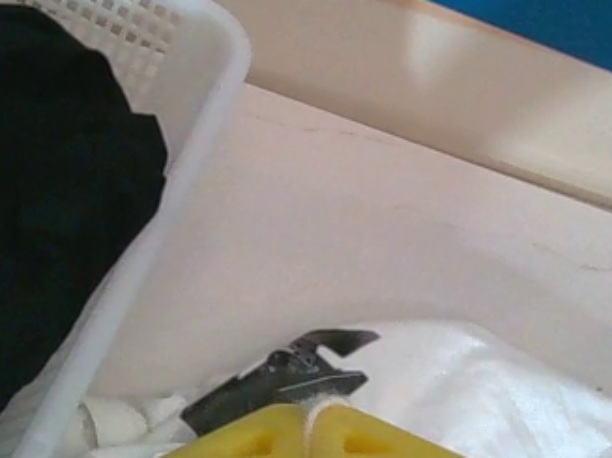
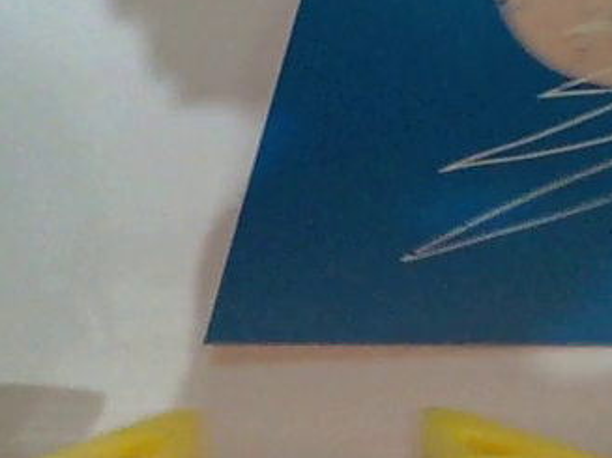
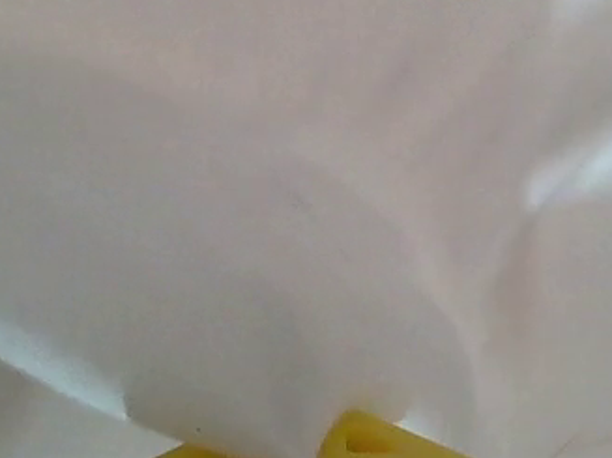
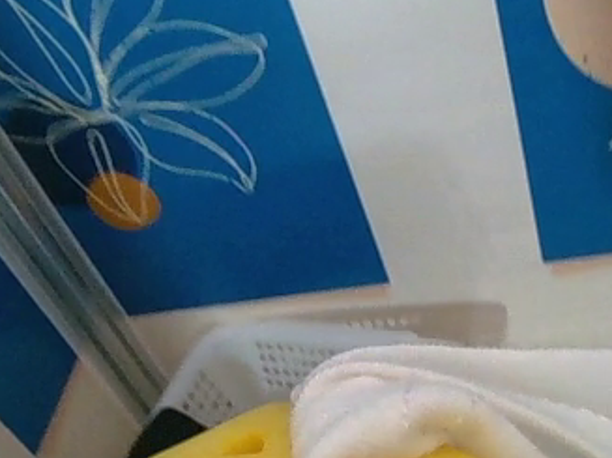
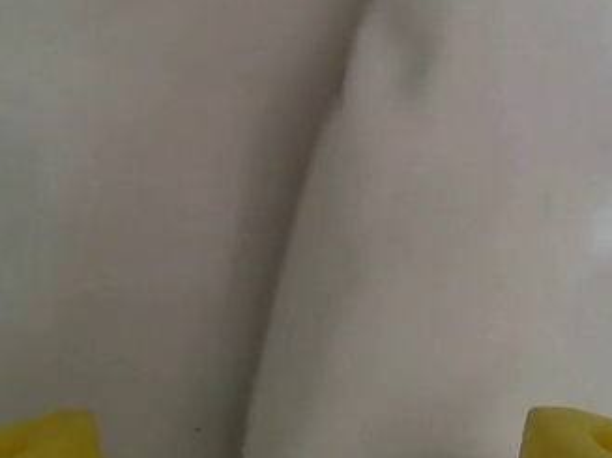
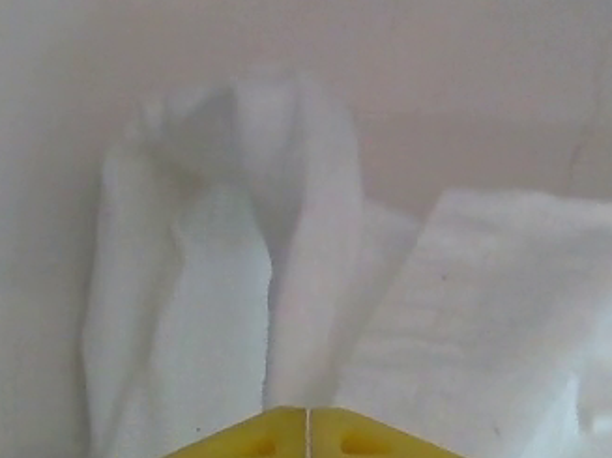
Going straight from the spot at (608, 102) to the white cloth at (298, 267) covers 21.5 cm.
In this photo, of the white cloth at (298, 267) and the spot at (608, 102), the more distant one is the spot at (608, 102).
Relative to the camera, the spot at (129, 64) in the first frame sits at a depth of 46.3 cm.
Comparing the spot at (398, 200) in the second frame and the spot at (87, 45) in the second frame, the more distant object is the spot at (398, 200) in the second frame.
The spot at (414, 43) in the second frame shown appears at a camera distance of 17.9 cm.
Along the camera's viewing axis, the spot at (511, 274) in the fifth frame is 15.3 cm out.
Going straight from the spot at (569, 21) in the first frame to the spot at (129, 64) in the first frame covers 29.8 cm.
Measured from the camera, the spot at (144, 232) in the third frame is 20.2 cm away.
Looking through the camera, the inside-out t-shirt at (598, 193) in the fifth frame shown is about 16.8 cm away.
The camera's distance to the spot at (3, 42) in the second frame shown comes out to 16.2 cm.
